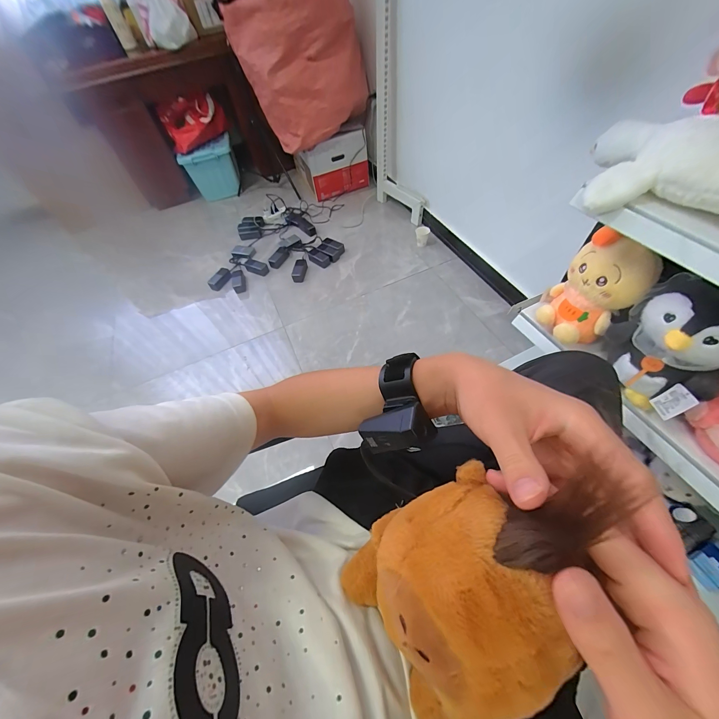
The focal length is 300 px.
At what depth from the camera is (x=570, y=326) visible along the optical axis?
0.66 metres

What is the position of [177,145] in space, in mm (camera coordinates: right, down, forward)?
(-1233, -1447, 2050)

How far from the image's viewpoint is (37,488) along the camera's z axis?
0.607ft

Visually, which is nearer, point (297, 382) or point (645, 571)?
point (645, 571)

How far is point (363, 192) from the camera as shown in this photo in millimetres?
2112

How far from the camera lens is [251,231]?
6.363ft

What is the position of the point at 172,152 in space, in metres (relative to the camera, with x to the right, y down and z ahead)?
(-1.306, -1.445, 2.121)

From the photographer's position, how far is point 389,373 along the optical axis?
0.982ft

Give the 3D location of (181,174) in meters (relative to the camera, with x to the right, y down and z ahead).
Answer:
(-1.283, -1.340, 2.191)

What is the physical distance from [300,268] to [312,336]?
0.44m

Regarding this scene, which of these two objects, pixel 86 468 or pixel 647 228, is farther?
pixel 647 228

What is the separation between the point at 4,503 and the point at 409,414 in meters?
0.26

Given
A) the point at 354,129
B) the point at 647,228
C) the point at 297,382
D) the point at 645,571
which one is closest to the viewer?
the point at 645,571

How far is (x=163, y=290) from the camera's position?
1.89 meters

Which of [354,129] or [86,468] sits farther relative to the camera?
[354,129]

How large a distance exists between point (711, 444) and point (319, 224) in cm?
194.6

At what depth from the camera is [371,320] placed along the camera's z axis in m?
1.50

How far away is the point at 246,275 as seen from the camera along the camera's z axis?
1738 mm

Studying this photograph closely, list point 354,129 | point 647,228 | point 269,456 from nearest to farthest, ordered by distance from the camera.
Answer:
point 647,228, point 269,456, point 354,129

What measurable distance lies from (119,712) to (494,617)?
0.20 m

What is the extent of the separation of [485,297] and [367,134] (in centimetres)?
146.4

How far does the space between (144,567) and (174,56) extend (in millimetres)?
2152

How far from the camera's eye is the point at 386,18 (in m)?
1.45
